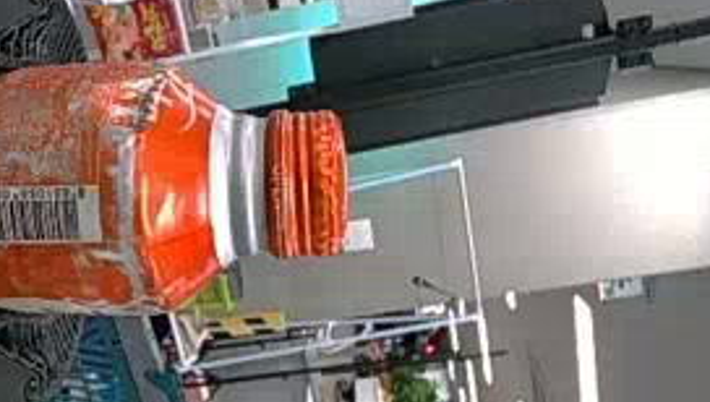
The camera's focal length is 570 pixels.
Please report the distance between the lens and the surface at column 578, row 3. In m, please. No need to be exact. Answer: 1.41 metres
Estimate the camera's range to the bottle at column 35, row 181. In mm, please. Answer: 118 millimetres
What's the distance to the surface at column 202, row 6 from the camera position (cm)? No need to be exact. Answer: 126 centimetres
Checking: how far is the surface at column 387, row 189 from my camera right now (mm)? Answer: 2245 millimetres
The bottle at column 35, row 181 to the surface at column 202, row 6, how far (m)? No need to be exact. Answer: 1.25 metres
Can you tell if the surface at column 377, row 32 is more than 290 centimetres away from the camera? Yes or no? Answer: no
